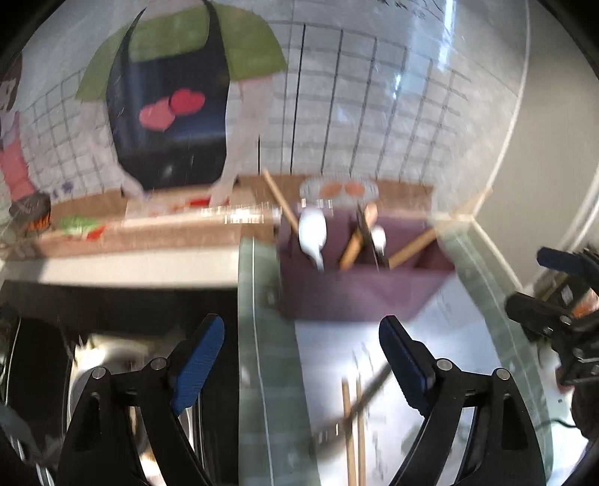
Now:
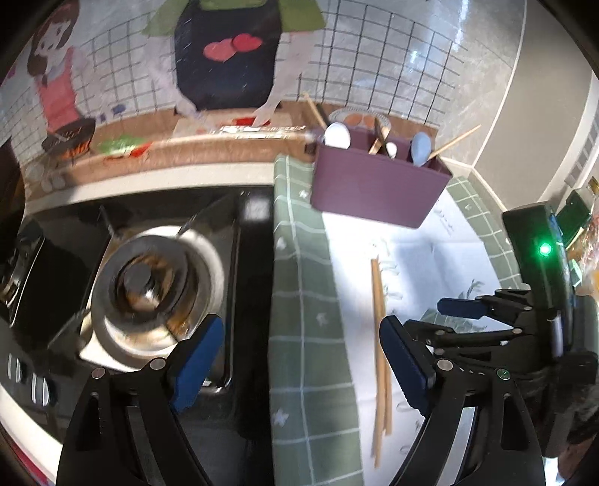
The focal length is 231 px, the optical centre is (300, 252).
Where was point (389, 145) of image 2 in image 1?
[376, 232]
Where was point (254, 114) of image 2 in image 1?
[209, 192]
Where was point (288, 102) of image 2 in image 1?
[247, 177]
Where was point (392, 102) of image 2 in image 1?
[380, 160]
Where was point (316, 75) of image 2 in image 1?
[280, 136]
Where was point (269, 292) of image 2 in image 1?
[236, 430]
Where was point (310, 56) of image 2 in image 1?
[270, 111]
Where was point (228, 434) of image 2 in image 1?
out of view
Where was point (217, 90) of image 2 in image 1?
[161, 166]
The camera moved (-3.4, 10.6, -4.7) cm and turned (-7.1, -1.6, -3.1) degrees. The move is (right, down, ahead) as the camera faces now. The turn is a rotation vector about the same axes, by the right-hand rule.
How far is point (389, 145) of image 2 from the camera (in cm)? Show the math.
Match in image 1: (376, 232)
Lens distortion: too large to triangulate
Estimated depth ≈ 28.6 cm
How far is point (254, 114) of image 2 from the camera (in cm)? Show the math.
Match in image 1: (209, 192)
Lens distortion: too large to triangulate
Estimated depth ≈ 32.4 cm
